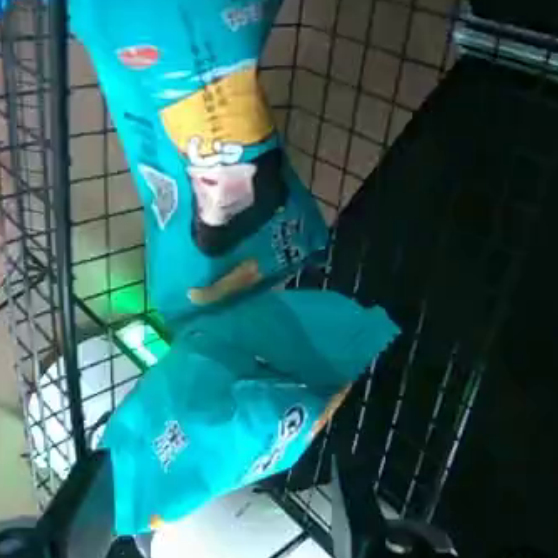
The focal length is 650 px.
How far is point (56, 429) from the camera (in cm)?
62.3
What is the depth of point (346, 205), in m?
0.885
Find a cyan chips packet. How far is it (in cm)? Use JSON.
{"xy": [235, 399], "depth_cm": 16.2}
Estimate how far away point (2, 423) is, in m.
0.647
